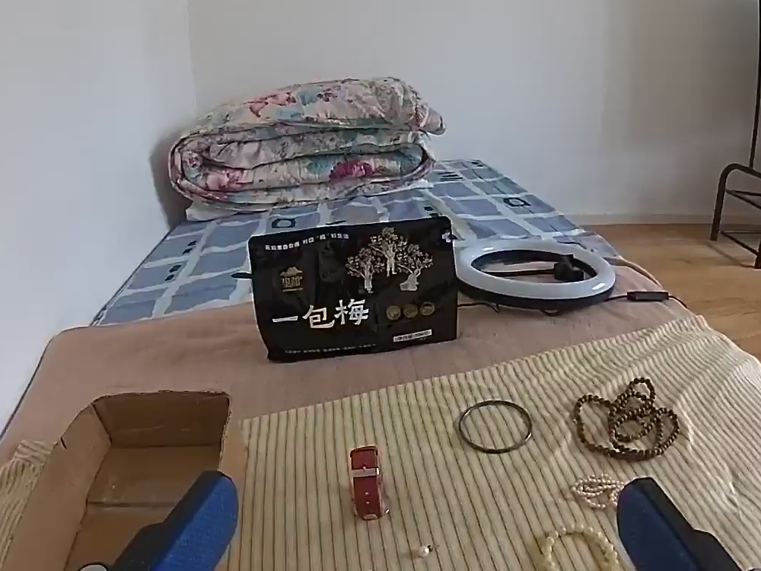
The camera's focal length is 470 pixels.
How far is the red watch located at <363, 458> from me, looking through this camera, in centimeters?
33.9 cm
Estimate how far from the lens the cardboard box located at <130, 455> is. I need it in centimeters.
39.4 cm
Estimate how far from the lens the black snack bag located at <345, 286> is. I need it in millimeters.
528 mm
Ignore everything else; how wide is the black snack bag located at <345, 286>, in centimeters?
14.8 cm
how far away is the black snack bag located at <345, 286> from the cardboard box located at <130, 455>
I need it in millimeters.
302 mm
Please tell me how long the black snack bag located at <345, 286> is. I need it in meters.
0.233 m
